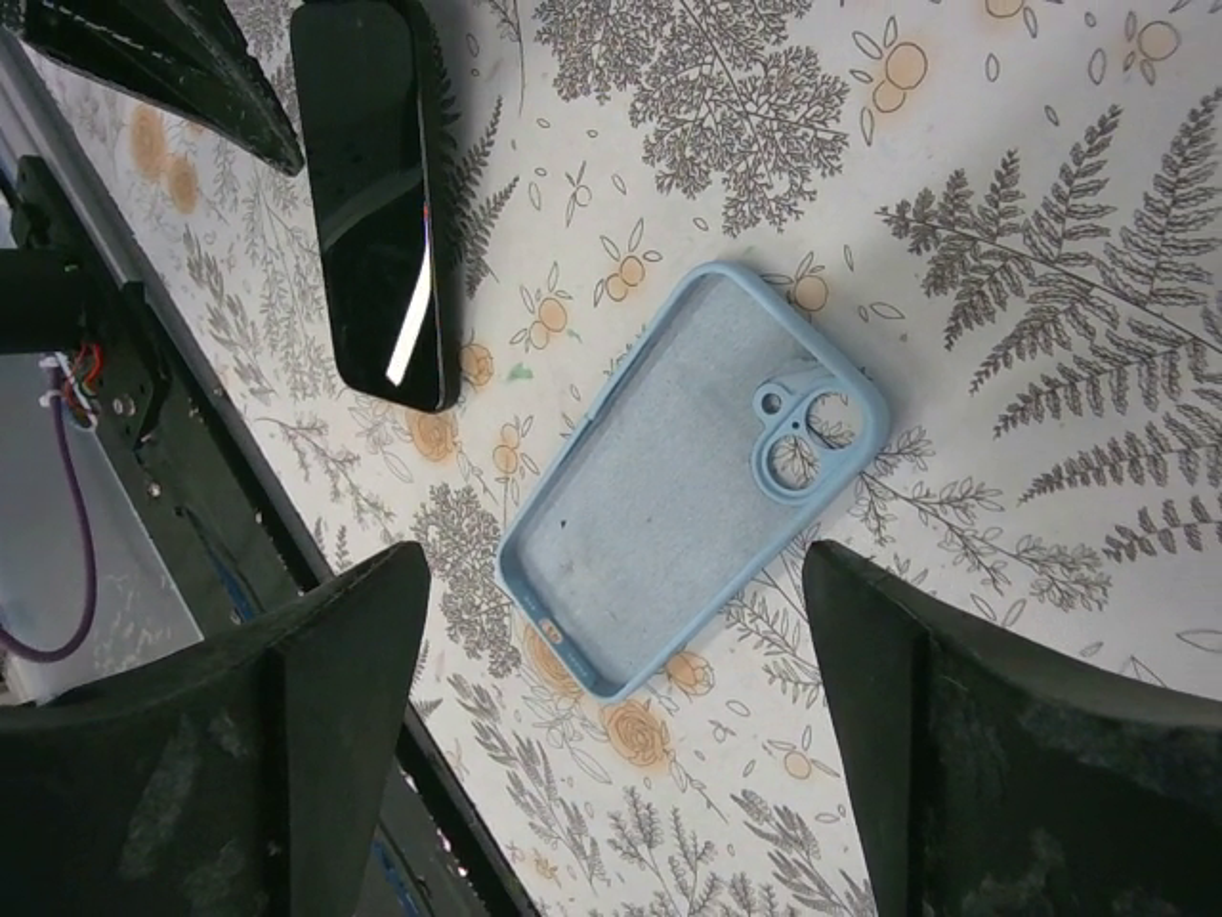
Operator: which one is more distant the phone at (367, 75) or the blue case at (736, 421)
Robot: The phone.
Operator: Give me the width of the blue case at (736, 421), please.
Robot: 3.0 inches.
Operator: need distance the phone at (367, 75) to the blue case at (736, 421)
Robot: 7.4 inches.
